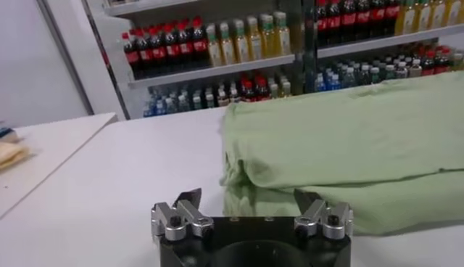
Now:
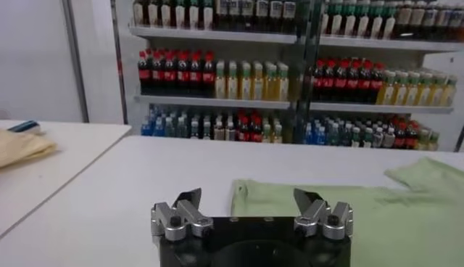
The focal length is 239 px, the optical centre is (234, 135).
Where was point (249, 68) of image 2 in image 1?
[243, 25]
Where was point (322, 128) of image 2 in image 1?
[336, 76]
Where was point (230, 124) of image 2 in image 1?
[234, 92]
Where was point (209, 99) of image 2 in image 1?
[207, 69]
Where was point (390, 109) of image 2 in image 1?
[412, 37]
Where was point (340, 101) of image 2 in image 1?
[351, 40]
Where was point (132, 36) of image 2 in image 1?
[110, 18]
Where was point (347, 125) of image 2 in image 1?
[364, 67]
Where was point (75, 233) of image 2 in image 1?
[29, 253]
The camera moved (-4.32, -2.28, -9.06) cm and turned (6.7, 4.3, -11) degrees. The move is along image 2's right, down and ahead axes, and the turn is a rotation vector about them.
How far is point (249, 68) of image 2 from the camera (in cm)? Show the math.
In image 1: (243, 25)
Lens distortion: small
With the camera's turn undone = (243, 25) rotated by (-6.7, -4.3, 11) degrees = (242, 59)
Parallax in y = 59 - 68 = -9 px, too small to triangulate
Estimated depth ≈ 134.3 cm
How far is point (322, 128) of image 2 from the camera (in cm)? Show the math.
In image 1: (336, 76)
Lens distortion: small
With the camera's turn undone = (336, 76) rotated by (-6.7, -4.3, 11) degrees = (320, 124)
Parallax in y = 124 - 128 = -4 px, too small to triangulate
Estimated depth ≈ 144.9 cm
